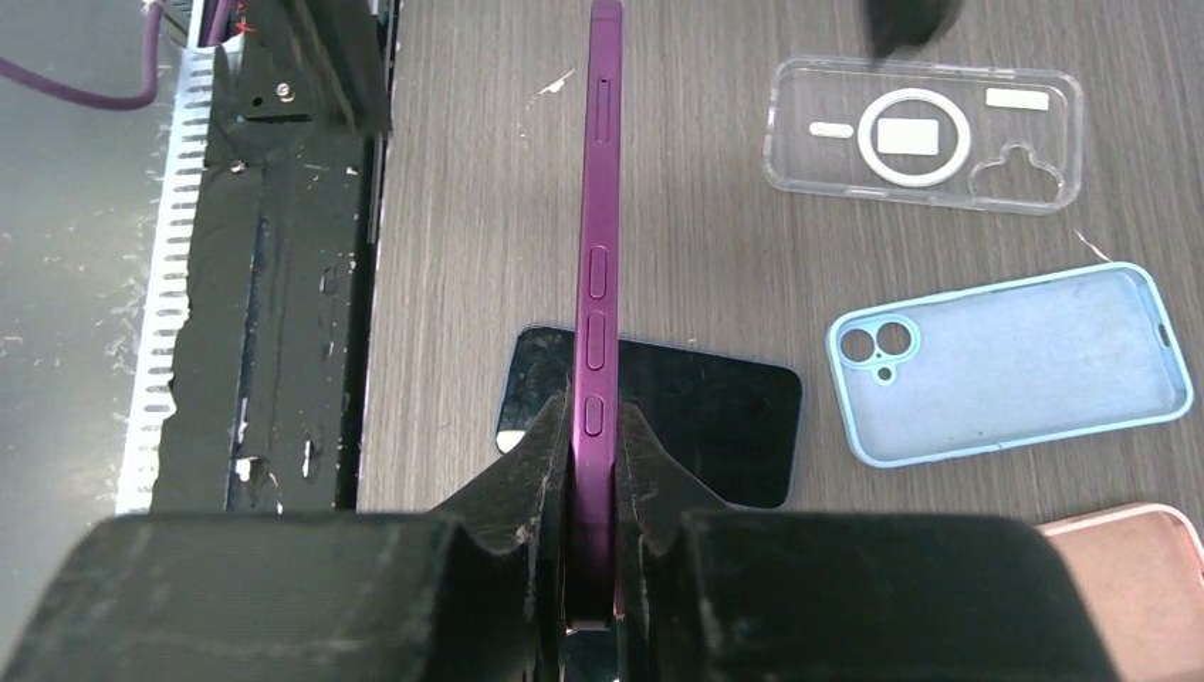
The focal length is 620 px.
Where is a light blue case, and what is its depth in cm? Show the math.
Position in the image: (1038, 358)
Edge pixels: (995, 285), (1023, 443)
Apparent size = √((1023 − 995)² + (443 − 285)²) = 160 px
Real size ≈ 7.6 cm
Distance = focal length × real size / apparent size = 620 × 7.6 / 160 = 29.4 cm
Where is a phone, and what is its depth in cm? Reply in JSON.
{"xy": [720, 404], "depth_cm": 30.0}
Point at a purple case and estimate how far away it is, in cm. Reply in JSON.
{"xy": [595, 354], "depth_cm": 10.9}
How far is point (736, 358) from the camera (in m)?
0.30
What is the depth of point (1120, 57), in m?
0.32
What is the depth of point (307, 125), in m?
0.36
